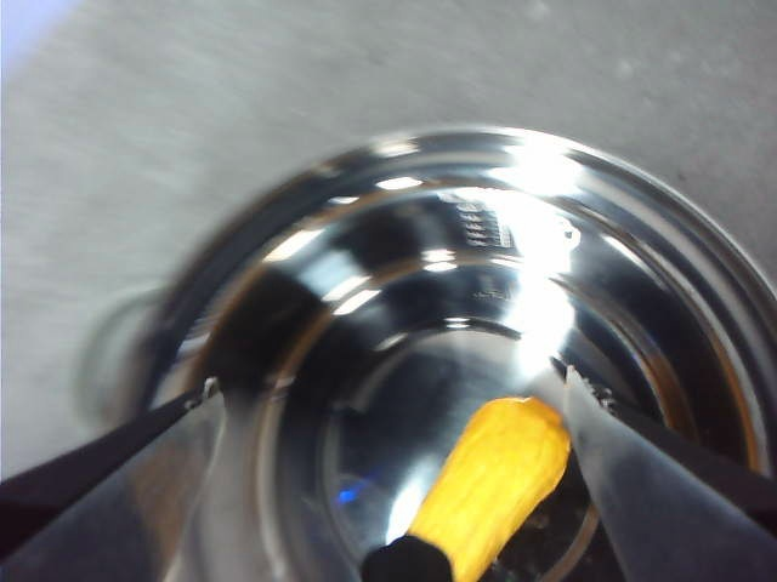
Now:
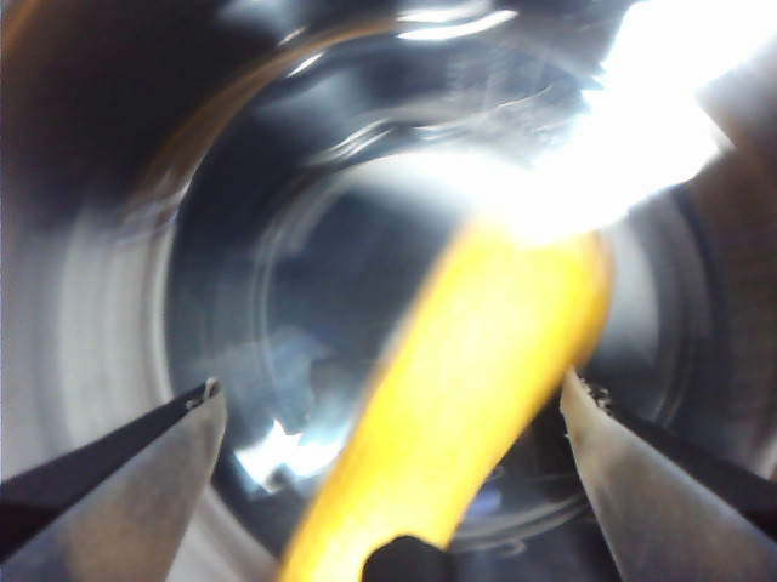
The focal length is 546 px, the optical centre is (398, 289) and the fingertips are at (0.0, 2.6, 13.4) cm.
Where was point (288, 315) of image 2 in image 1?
[350, 463]
